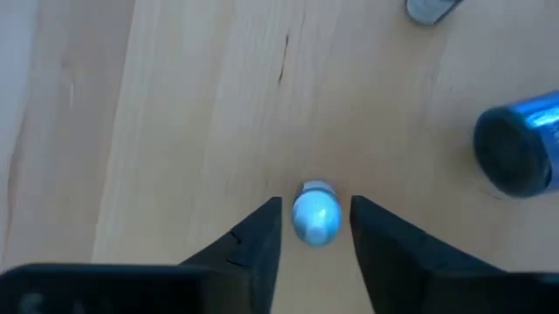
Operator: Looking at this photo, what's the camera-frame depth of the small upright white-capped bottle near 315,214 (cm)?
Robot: ~9.2cm.
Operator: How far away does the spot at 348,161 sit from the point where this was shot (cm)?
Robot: ~12.7cm.
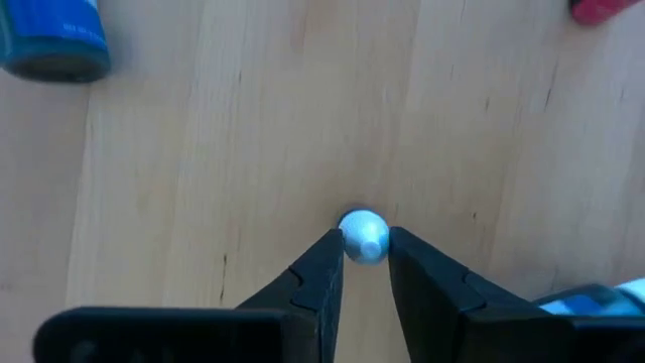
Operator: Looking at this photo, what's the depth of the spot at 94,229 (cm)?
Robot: ~14.8cm.
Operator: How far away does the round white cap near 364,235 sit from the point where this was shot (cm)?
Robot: ~10.2cm.
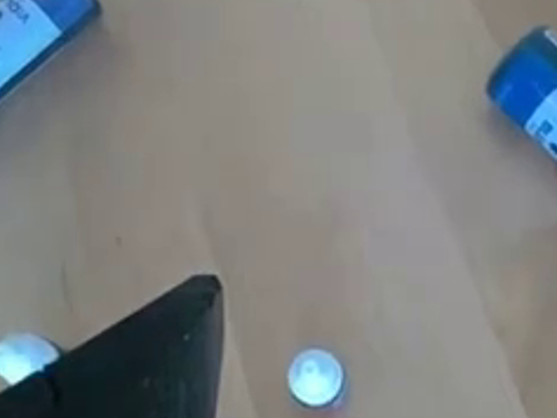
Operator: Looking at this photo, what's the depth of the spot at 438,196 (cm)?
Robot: ~30.1cm.
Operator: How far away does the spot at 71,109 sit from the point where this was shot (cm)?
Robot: ~33.6cm.
